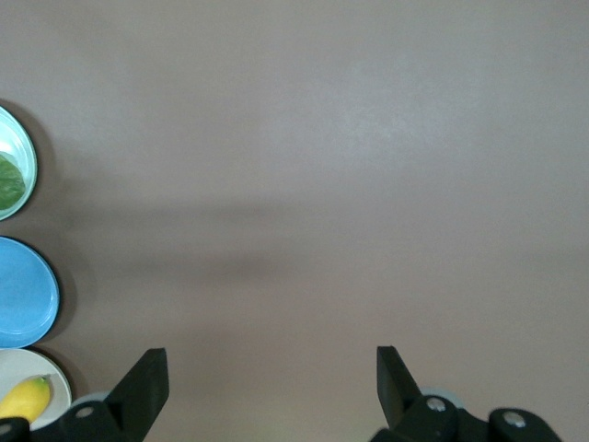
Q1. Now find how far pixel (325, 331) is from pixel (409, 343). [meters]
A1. Roughly 0.143 meters.

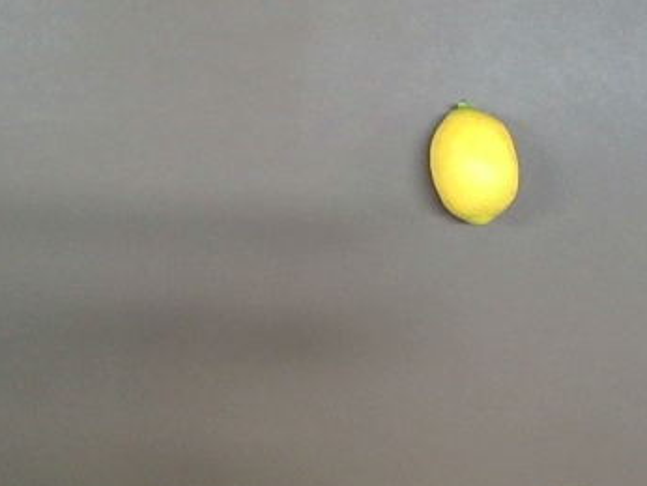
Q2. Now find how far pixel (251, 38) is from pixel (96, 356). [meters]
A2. Roughly 0.297 meters.

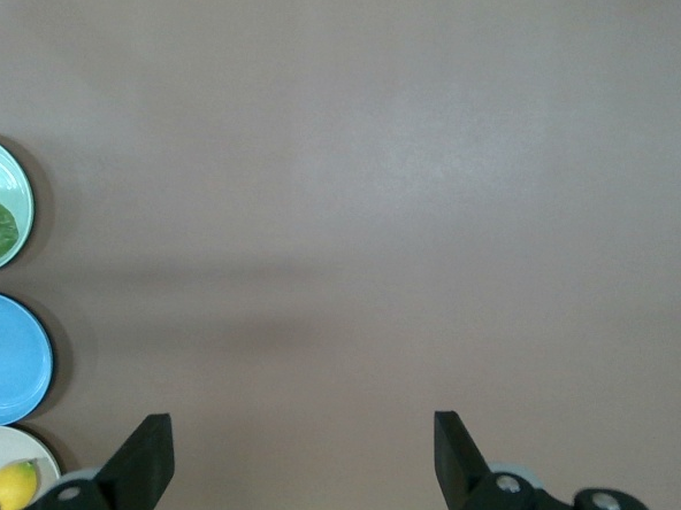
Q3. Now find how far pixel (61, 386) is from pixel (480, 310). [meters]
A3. Roughly 0.608 meters.

